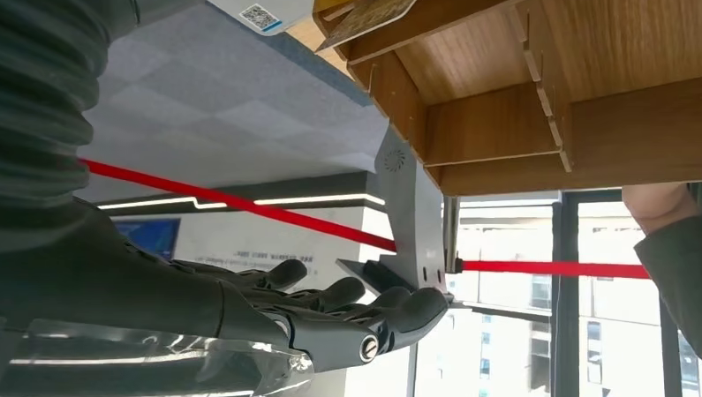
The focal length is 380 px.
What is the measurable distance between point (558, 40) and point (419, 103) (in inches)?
4.15

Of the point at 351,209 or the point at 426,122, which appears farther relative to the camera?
the point at 351,209

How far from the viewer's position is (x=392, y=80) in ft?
0.923

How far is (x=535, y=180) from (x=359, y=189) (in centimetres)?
311.6

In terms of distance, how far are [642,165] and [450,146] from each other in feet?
0.391

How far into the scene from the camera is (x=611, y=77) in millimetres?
241

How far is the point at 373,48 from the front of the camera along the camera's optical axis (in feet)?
0.761

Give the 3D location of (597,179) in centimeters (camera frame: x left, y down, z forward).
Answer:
(-15.9, -1.2, 24.6)

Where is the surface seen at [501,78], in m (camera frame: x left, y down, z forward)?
(-0.106, -0.085, 0.270)

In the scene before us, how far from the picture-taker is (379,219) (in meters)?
3.425

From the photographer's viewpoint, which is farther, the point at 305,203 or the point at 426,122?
the point at 305,203

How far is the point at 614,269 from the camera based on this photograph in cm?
128.1

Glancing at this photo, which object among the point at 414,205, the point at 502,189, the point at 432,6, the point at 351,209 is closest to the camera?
the point at 432,6

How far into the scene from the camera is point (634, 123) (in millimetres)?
240

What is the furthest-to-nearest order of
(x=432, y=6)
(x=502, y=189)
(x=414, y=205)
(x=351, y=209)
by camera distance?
(x=351, y=209), (x=414, y=205), (x=502, y=189), (x=432, y=6)

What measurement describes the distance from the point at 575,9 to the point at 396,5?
0.118m

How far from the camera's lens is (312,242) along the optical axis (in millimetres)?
3551

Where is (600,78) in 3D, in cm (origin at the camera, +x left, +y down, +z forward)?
(-16.0, -7.7, 24.5)

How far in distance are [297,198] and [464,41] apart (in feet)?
11.750

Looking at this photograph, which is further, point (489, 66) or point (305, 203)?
point (305, 203)

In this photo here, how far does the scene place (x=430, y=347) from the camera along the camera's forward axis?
3742mm

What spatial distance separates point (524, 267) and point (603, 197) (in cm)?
224.2

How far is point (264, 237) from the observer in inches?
153.68
